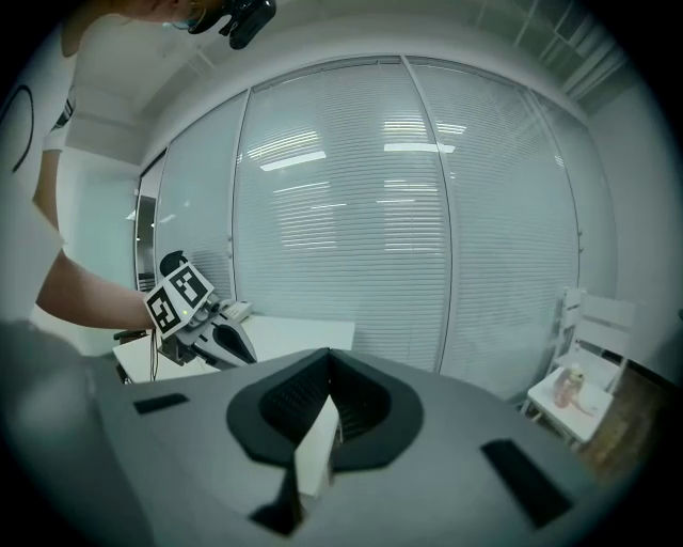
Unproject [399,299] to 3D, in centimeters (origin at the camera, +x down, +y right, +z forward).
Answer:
(12.1, 26.2, 67.0)

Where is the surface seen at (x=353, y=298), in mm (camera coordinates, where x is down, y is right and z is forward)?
(118, 64, 702)

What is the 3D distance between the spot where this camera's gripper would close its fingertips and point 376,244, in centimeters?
61.3

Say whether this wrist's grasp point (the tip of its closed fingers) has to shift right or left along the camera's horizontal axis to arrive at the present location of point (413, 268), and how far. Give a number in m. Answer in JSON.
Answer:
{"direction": "right", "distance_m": 0.324}

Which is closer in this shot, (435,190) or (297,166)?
(435,190)

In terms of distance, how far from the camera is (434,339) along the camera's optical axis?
0.656 metres

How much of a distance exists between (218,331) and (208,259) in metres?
0.903

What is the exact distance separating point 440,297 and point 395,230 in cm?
35.7

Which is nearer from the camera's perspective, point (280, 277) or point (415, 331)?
point (415, 331)

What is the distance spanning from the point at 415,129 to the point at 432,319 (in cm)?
91.7

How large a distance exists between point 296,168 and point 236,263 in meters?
0.596

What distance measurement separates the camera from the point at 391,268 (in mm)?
668

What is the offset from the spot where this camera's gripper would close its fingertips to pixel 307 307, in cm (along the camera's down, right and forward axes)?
(11.3, -14.1, 63.6)

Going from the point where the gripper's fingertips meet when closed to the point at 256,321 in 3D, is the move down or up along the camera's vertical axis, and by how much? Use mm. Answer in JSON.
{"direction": "down", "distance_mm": 173}

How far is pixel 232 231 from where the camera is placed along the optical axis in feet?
2.605

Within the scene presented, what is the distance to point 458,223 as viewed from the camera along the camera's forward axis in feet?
1.967

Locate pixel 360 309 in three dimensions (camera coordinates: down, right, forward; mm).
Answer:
(166, 93, 700)

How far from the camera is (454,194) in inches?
23.29

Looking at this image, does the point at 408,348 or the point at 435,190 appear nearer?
the point at 435,190

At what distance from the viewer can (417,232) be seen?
2.091 feet

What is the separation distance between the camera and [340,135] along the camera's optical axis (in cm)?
66.0

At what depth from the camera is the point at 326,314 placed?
727 mm

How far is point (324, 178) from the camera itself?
690mm

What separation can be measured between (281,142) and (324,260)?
2.304 feet

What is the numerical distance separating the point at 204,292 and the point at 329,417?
341 millimetres
